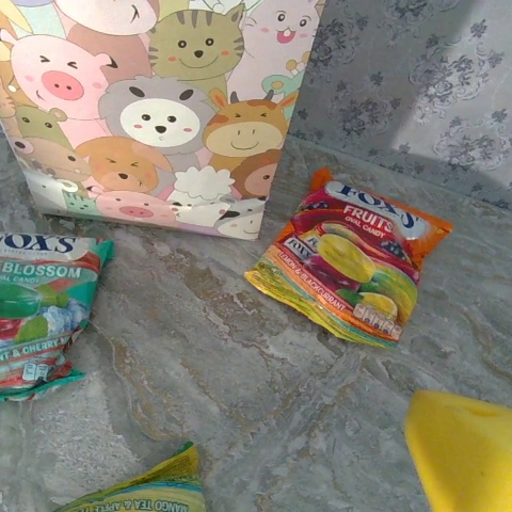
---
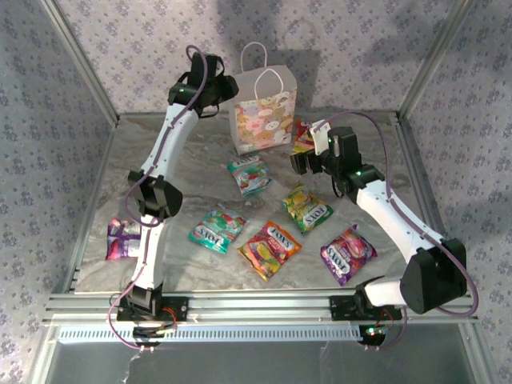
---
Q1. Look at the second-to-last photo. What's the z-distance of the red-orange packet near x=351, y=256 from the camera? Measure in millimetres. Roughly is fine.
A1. approx. 347 mm

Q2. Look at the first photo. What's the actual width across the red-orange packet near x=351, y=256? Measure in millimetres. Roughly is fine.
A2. approx. 120 mm

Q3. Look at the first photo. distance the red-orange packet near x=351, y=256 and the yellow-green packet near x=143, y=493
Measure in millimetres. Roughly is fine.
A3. approx. 236 mm

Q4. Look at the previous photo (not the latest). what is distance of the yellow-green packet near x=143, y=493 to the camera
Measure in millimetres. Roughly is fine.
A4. approx. 250 mm

